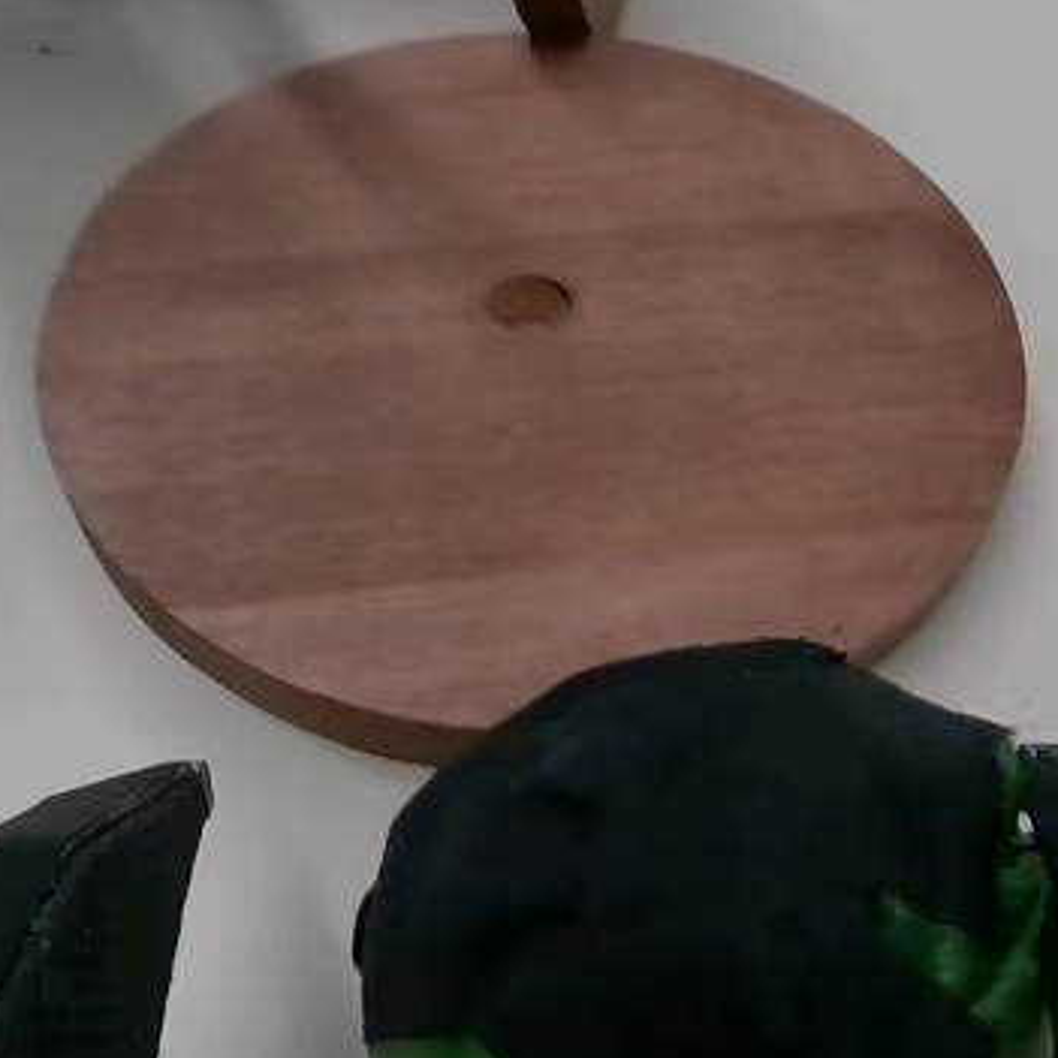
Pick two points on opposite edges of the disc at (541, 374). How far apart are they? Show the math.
Real size ≈ 14.2 cm
Endpoints: (63, 483), (995, 271)
Size in the image = √((995 - 63)² + (483 - 271)²) = 956 px
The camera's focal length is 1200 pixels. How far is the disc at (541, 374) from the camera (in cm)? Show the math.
Distance from the camera = focal length × real size / size in the image = 1200 × 14.2 / 956 = 17.8 cm
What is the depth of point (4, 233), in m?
0.20
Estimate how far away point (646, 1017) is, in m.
0.08
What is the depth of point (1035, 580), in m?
0.16
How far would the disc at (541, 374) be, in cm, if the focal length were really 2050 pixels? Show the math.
Distance from the camera = focal length × real size / size in the image = 2050 × 14.2 / 956 = 30.4 cm
